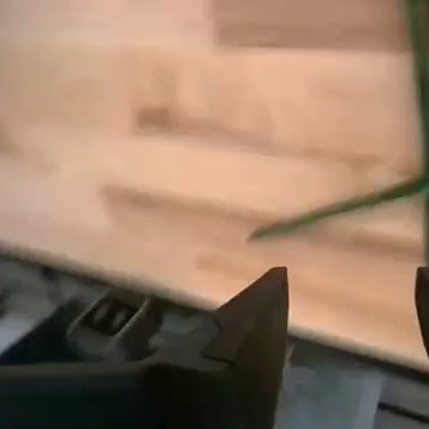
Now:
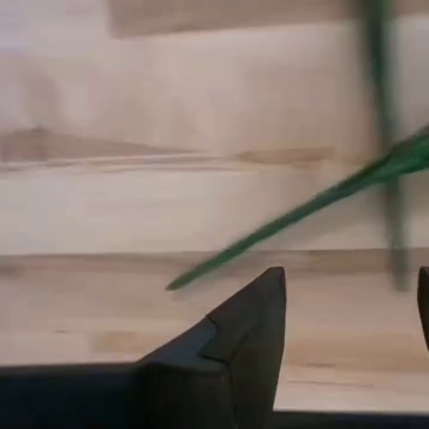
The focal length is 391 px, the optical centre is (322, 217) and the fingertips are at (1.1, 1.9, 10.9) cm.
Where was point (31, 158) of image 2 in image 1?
[159, 127]
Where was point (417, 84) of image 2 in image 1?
out of view
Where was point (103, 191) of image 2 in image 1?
[206, 159]
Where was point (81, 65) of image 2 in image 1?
[192, 64]
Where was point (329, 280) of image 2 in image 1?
[370, 257]
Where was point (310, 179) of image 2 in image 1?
[361, 177]
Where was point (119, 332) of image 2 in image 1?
[214, 258]
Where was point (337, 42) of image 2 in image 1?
[391, 71]
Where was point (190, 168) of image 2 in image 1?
[268, 153]
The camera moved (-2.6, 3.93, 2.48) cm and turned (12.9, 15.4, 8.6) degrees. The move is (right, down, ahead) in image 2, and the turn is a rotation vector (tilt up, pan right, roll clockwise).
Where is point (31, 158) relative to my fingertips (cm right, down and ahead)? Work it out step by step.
In image 1: (159, 127)
Lens distortion: small
With the camera's turn undone = (159, 127) rotated by (-12.9, -15.4, -8.6) degrees = (14, 247)
Parallax in y = 247 − 158 = 89 px
Pixels from centre = 247 − 217 = 30 px
Depth = (focal length × move down − pixels from centre × move ahead) ÷ parallax = (391 × 3.93 − 30 × 2.48) ÷ 89 = (1536.63 − 74.4) ÷ 89 = 1462.23 ÷ 89 = 16.4 cm
Right of the camera ≈ -12.3 cm
Down from the camera ≈ -2.6 cm
From the fingertips = (right, down, depth) − fingertips = (-12.3, -2.6, 16.4) − (1.1, 1.9, 10.9) = (-13.4, -4.5, 5.5) cm
Between the fingers? no
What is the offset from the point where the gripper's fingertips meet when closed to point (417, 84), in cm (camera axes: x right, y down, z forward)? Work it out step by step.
In image 1: out of view, so can't triangulate
Depth by eye ≈ 14.0 cm
Right of the camera = (x − centre x) × depth ÷ focal length = (417 − 322) × 14.0 ÷ 391 = 3.4 cm
Down from the camera = (y − centre y) × depth ÷ focal length = (84 − 217) × 14.0 ÷ 391 = -4.8 cm
From the fingertips = (right, down, depth) − fingertips = (3.4, -4.8, 14.0) − (1.1, 1.9, 10.9) = (2.3, -6.7, 3.1) cm
Between the fingers? no
